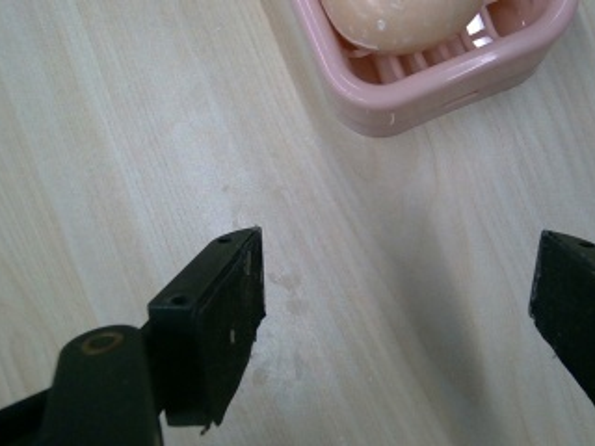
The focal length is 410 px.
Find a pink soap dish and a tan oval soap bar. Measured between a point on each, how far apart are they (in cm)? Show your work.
Pink soap dish: at (389, 91), depth ~ 12.5 cm
Tan oval soap bar: at (395, 26), depth ~ 12.0 cm
Gap in the image plane ~ 1.8 cm
Depth gap = 12.5 - 12.0 = 0.5 cm
Straight-line distance = sqrt(gap in the image plane**2 + depth gap**2) = sqrt(1.8**2 + 0.5**2) = 1.9 cm
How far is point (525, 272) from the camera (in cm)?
15.6
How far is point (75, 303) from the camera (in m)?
0.167
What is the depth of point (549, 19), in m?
0.121
